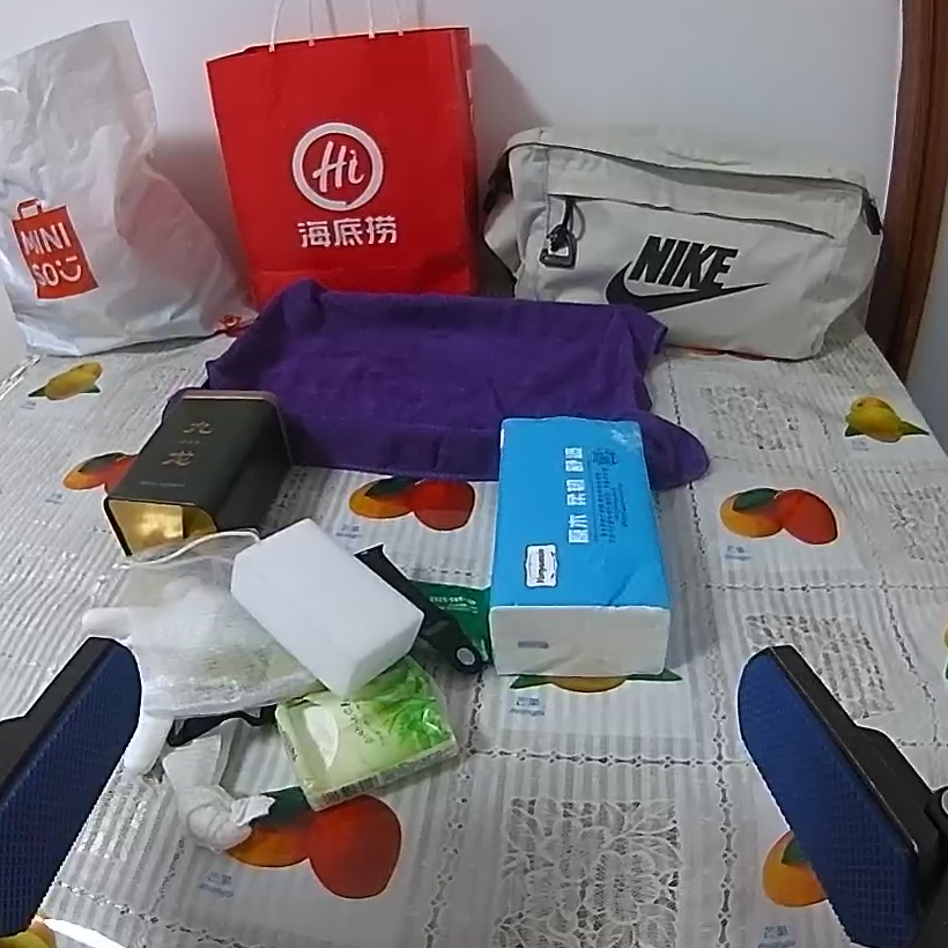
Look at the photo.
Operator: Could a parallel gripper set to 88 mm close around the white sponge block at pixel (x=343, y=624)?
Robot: Yes
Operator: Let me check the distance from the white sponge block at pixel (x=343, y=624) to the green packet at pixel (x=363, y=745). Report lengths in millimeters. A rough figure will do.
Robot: About 56 mm
